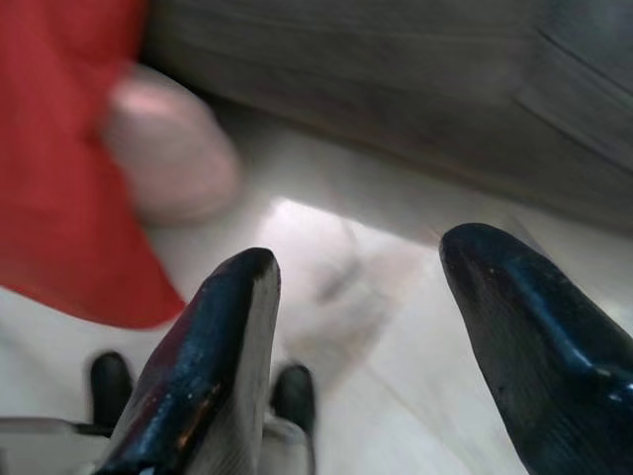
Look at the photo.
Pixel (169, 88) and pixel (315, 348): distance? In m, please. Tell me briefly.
Roughly 0.420m.
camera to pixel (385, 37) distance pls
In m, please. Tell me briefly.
The depth is 0.255m.
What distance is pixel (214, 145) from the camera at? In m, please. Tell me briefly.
Looks like 0.497m.
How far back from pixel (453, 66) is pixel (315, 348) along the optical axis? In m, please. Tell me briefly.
Roughly 0.360m.
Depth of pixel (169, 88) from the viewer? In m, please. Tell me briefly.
Its depth is about 0.385m.
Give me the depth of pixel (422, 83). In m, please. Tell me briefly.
Approximately 0.289m.
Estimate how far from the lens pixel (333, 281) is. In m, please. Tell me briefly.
0.627m or so.
